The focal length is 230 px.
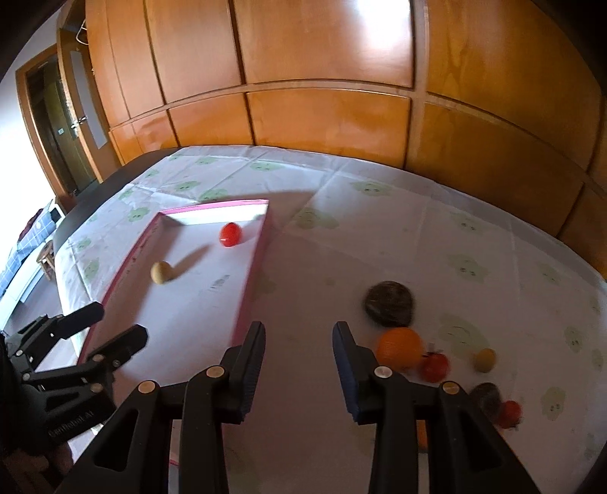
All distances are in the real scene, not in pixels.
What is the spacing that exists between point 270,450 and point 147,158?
91.7 centimetres

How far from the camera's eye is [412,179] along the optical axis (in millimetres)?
361

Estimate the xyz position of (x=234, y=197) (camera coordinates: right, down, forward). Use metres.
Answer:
(-0.103, -0.109, 0.357)

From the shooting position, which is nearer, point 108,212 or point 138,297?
point 138,297

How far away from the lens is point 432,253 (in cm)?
25.3

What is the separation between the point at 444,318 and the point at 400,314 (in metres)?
0.06

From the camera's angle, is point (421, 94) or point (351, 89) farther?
point (351, 89)

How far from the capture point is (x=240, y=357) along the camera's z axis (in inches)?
3.36

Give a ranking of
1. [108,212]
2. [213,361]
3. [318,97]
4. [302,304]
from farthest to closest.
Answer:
1. [108,212]
2. [318,97]
3. [302,304]
4. [213,361]

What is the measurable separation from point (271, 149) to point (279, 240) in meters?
0.31

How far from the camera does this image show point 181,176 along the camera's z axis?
1.507 feet

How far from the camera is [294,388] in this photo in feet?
0.56

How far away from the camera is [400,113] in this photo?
1.052 ft

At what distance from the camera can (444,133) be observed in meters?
0.30

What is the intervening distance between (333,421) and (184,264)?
239 mm

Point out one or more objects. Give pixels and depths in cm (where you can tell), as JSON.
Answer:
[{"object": "tan fruit", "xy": [161, 272], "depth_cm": 23.5}, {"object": "small yellow fruit", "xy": [485, 359], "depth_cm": 15.0}, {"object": "small red fruit", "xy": [435, 366], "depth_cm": 15.4}, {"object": "door", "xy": [87, 95]}, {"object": "pink-rimmed white tray", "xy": [196, 304], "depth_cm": 22.9}, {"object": "dark brown fruit", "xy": [389, 303], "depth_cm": 19.4}]

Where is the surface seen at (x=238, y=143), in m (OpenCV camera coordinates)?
(-0.164, -0.334, 0.566)

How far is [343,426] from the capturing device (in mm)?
148
